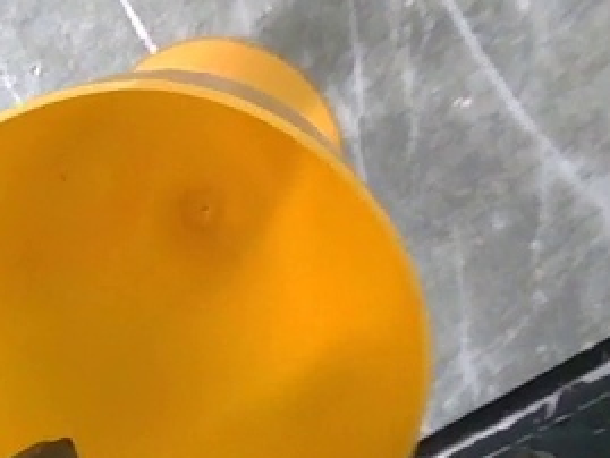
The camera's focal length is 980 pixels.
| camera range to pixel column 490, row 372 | 0.314 m |
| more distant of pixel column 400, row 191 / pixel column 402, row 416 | pixel column 400, row 191 |
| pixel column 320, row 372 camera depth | 0.183 m |
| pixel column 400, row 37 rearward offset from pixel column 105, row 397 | 0.098 m |
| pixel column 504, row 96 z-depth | 0.294 m |
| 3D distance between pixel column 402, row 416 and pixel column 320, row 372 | 0.034 m |
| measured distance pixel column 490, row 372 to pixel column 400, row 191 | 0.067 m |
